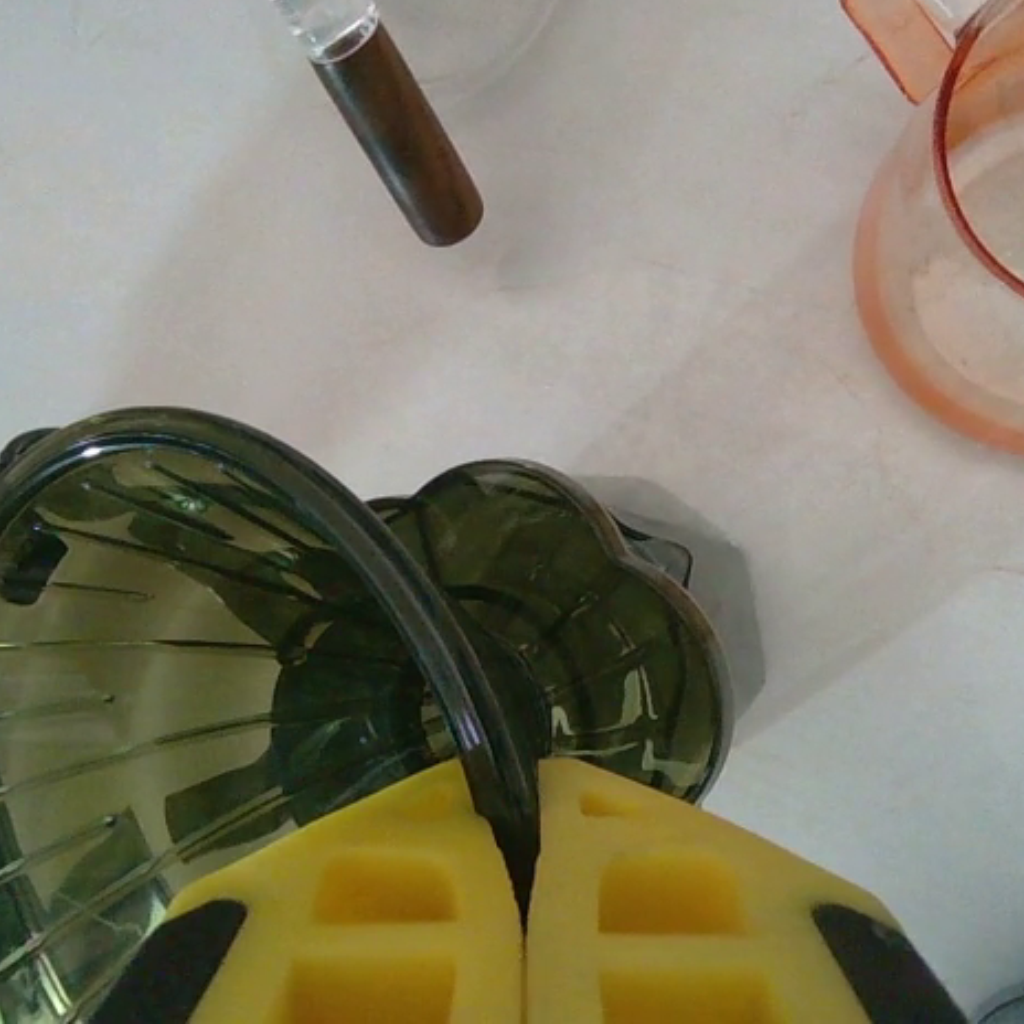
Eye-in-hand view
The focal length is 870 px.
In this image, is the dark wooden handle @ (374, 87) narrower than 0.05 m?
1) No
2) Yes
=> 2
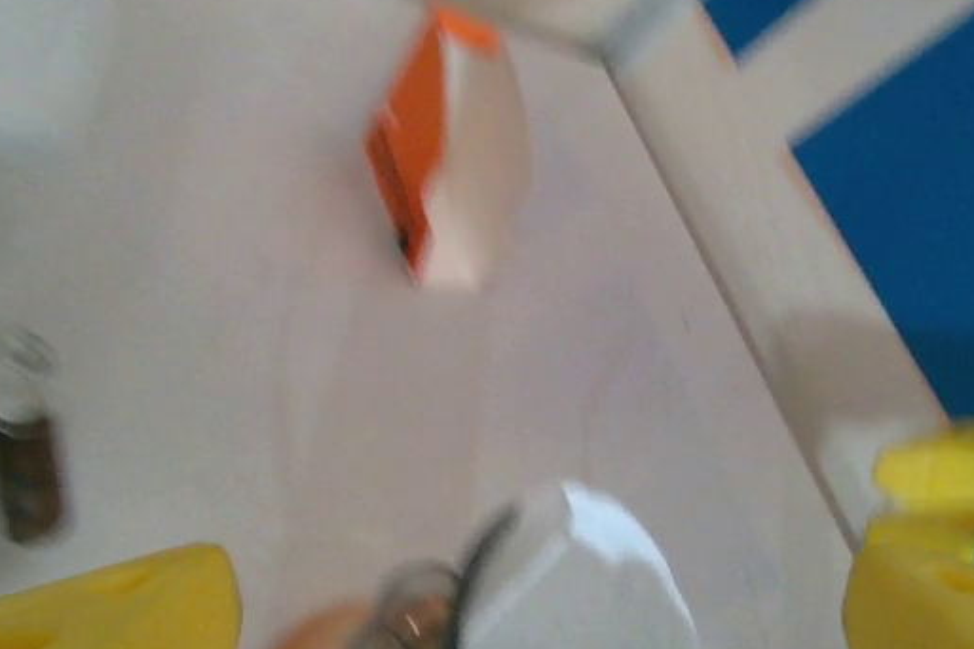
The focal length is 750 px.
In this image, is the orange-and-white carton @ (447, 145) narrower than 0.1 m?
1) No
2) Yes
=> 1
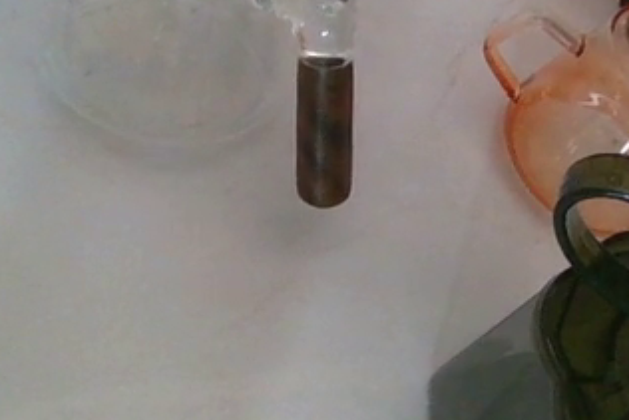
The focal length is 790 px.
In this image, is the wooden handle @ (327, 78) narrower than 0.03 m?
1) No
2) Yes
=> 2
